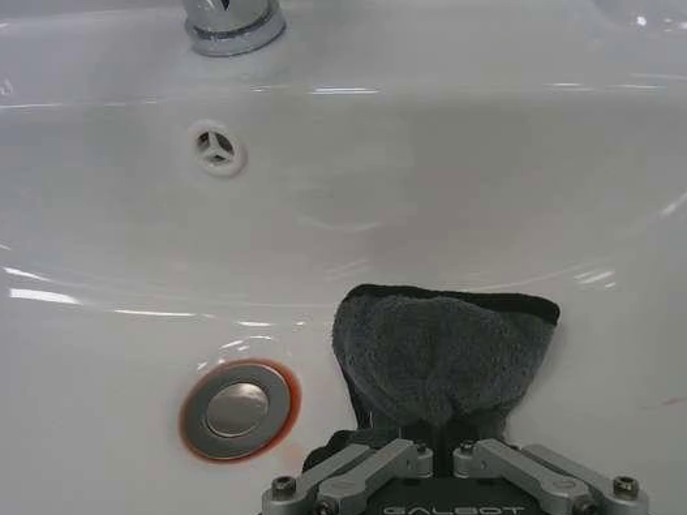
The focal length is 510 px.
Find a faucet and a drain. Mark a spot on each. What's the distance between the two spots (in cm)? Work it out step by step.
Faucet: pixel (224, 26), depth ≈ 23.6 cm
Drain: pixel (239, 410), depth ≈ 28.2 cm
Difference across the image ≈ 18.8 cm
Depth difference = 28.2 - 23.6 = 4.6 cm
Distance = √(difference across the image² + depth difference²) = √(18.8² + 4.6²) = 19.4 cm
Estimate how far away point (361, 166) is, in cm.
24.1
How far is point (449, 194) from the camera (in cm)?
24.5
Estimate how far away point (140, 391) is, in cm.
28.4
